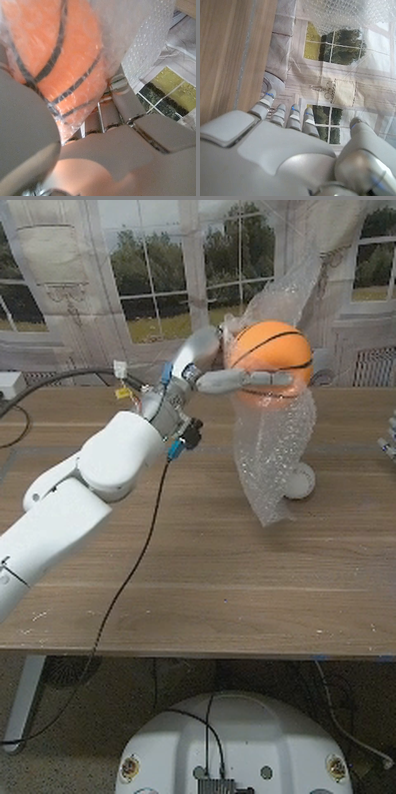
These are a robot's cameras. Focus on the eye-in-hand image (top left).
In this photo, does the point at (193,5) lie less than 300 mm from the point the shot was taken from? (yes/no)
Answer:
no
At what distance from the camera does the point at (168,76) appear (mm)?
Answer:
496 mm
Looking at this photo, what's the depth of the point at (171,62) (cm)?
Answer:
50 cm
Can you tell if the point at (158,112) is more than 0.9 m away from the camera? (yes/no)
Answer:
no
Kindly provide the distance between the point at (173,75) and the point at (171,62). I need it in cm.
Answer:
5 cm
